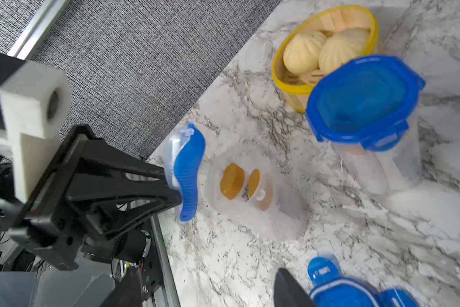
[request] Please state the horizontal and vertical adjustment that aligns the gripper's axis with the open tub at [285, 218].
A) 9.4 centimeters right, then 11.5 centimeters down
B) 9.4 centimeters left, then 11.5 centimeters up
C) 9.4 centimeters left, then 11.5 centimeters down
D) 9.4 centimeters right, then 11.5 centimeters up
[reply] A
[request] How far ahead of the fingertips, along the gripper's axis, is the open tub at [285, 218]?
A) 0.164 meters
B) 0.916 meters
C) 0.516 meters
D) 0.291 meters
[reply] A
